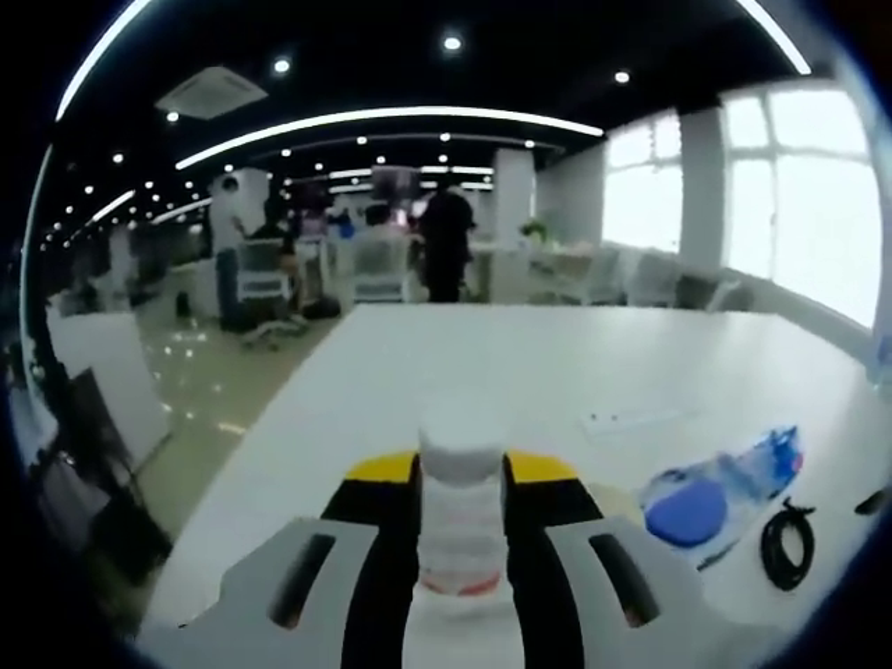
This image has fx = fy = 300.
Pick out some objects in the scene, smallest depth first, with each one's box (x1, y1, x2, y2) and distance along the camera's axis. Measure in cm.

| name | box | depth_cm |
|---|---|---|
| white power strip | [581, 410, 698, 438] | 35.7 |
| white office chair | [623, 252, 682, 308] | 205.6 |
| white office chair | [237, 240, 308, 347] | 207.3 |
| white office chair | [348, 230, 410, 302] | 228.5 |
| white office chair | [531, 247, 622, 305] | 257.2 |
| green potted plant | [520, 217, 548, 243] | 313.0 |

